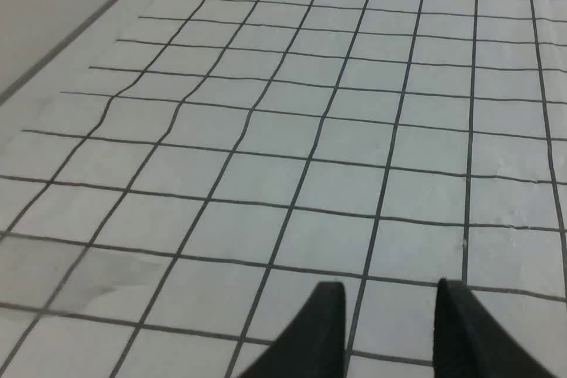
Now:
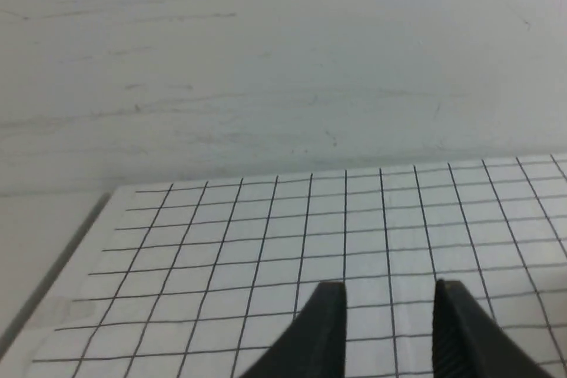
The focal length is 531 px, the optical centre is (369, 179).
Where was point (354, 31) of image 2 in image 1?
out of view
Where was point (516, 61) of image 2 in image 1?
out of view
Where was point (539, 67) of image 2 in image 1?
out of view
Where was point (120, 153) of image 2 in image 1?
out of view
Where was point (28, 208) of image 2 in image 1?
out of view
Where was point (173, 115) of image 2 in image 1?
out of view
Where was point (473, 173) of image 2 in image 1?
out of view
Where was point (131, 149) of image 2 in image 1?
out of view
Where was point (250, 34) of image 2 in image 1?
out of view
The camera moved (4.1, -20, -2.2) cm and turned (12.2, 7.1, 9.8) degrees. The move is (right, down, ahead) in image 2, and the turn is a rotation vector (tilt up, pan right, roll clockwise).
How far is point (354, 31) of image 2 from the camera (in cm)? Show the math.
In image 1: out of view, so can't triangulate
Estimated depth ≈ 65.3 cm
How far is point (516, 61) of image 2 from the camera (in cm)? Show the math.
In image 1: out of view, so can't triangulate
Estimated depth ≈ 67.9 cm
